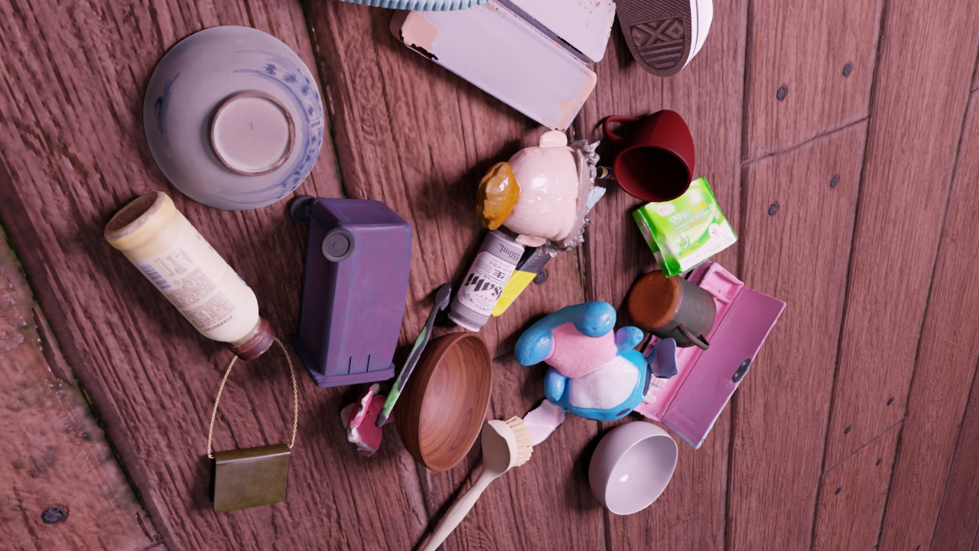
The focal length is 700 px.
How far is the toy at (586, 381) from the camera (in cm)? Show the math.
Endpoints: (526, 416), (678, 370)
Physical span ≈ 19.2 cm
Apparent span = sqrt((678 - 526)^2 + (416 - 370)^2) = 159 px
Distance from the camera = focal length * physical span / apparent span = 700 * 19.2 / 159 = 84.5 cm
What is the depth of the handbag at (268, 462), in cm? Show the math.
Endpoints: (275, 337), (274, 504)
Physical span ≈ 16.3 cm
Apparent span = sqrt((275 - 274)^2 + (504 - 337)^2) = 167 px
Distance from the camera = focal length * physical span / apparent span = 700 * 16.3 / 167 = 68.3 cm
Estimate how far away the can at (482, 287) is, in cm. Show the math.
Endpoints: (508, 235), (460, 326)
Physical span ≈ 11.1 cm
Apparent span = sqrt((508 - 460)^2 + (326 - 235)^2) = 103 px
Distance from the camera = focal length * physical span / apparent span = 700 * 11.1 / 103 = 75.4 cm
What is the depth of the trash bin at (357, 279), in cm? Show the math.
Endpoints: (350, 198), (350, 384)
Physical span ≈ 17.1 cm
Apparent span = 384 - 198 = 186 px
Distance from the camera = focal length * physical span / apparent span = 700 * 17.1 / 186 = 64.4 cm
